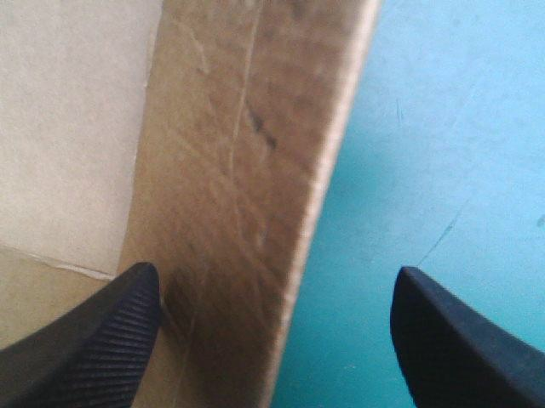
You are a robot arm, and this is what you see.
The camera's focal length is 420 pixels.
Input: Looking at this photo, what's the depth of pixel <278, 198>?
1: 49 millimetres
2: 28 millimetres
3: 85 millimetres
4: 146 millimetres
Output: 3
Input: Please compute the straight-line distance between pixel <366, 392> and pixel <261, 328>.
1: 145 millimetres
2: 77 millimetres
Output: 1
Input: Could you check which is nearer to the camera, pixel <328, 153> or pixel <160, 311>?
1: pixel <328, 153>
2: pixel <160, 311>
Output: 1
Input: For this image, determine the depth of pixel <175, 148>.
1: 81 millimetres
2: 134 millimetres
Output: 2
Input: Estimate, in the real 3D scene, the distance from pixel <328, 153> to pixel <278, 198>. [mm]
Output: 15 millimetres.
